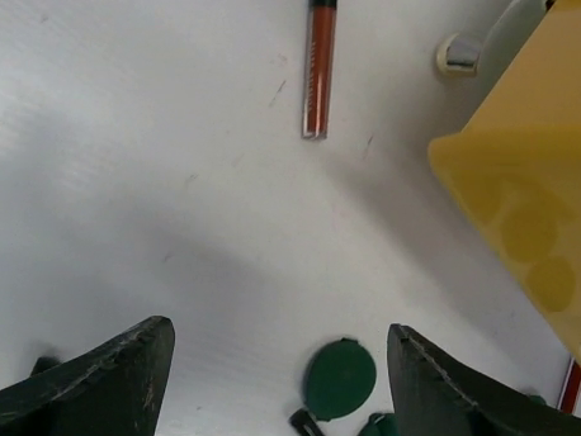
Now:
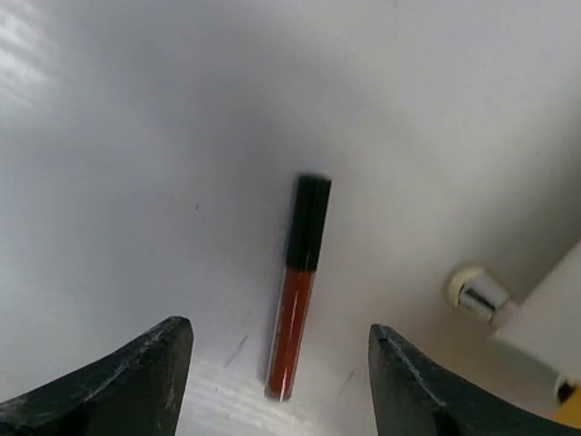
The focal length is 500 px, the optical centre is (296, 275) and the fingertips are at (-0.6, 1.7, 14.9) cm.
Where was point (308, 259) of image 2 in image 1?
out of view
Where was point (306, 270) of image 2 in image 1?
[328, 8]
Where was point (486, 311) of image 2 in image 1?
[468, 68]
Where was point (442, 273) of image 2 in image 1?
[428, 49]
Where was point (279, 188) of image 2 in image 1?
out of view
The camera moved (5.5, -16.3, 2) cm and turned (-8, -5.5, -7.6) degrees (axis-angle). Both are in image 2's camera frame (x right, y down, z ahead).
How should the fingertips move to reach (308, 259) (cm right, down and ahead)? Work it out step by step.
Same point in image 1: out of view, so can't triangulate
Estimated depth ~ 20.5 cm
Right of the camera = (x - centre x) * depth / focal length = (308 - 296) * 20.5 / 500 = 0.5 cm
Down from the camera = (y - centre y) * depth / focal length = (259 - 275) * 20.5 / 500 = -0.7 cm
From the fingertips = (right, down, depth) - fingertips = (0.5, -0.7, 20.5) - (-0.6, 1.7, 14.9) = (1.1, -2.4, 5.6) cm
If I closed now, would that point be between the fingertips? no
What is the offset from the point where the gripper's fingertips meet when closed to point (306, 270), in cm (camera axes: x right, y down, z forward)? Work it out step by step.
Same point in image 1: (328, 8)
Lens distortion: small
Without the rotation = (328, 8) rotated by (8, 5.5, 7.6) degrees = (426, -84)
Shift in y = -84 - 270 = -354 px
Pixels from centre = -84 - 275 = -359 px
Depth = (focal length * move down - pixels from centre * move ahead) / shift = (500 * (-16.3) - (-359) * 2) / (-354) = (-8150 - (-718)) / (-354) = -7432 / (-354) = 21.0 cm
Right of the camera = (x - centre x) * depth / focal length = (306 - 296) * 21.0 / 500 = 0.4 cm
Down from the camera = (y - centre y) * depth / focal length = (270 - 275) * 21.0 / 500 = -0.2 cm
From the fingertips = (right, down, depth) - fingertips = (0.4, -0.2, 21.0) - (-0.6, 1.7, 14.9) = (1.0, -1.9, 6.1) cm
If I closed now, would that point be between the fingertips? no
